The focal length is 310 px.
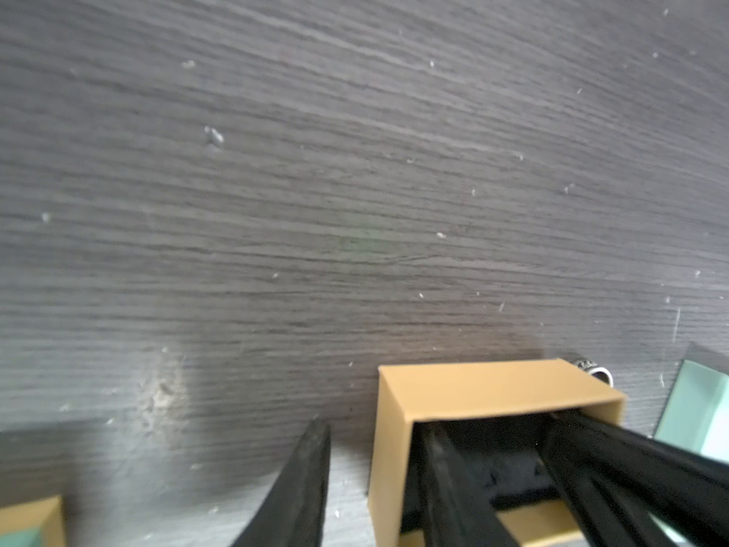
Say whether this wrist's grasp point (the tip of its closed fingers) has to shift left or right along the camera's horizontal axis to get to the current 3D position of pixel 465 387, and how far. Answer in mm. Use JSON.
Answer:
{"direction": "right", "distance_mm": 28}

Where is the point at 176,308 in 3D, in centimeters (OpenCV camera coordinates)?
(-4.7, 0.8, 7.7)

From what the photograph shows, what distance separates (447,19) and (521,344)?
103mm

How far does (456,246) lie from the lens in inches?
3.88

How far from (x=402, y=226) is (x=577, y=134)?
0.07 m

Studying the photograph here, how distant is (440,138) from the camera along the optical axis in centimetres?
9.0

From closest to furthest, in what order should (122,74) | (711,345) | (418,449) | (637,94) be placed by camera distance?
1. (122,74)
2. (418,449)
3. (637,94)
4. (711,345)

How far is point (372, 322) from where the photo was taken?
0.10m

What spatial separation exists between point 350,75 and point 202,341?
0.08 meters

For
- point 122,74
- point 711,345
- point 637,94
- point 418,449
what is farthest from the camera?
point 711,345

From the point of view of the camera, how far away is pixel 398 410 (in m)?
0.08

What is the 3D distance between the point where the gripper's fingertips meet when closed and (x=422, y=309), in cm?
4.1

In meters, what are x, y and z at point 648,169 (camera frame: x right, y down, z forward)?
(0.113, -0.039, 0.118)

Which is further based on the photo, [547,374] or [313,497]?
[547,374]

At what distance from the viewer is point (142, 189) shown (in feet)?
0.23

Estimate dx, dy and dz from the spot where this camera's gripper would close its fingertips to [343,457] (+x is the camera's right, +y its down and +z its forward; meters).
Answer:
(-0.008, 0.008, 0.004)

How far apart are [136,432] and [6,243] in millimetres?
50

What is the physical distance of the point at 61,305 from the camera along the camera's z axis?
70 millimetres

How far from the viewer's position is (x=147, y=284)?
75 millimetres

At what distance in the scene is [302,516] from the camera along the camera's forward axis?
66 mm

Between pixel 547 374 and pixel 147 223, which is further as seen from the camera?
pixel 547 374

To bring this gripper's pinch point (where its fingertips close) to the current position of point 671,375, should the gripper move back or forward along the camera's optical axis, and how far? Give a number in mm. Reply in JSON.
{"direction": "forward", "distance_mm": 51}

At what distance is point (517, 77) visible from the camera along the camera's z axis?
93mm

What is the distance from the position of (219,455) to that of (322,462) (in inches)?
1.17

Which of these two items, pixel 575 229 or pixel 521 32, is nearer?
pixel 521 32

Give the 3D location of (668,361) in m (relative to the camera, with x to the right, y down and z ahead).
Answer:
(0.146, 0.040, 0.146)
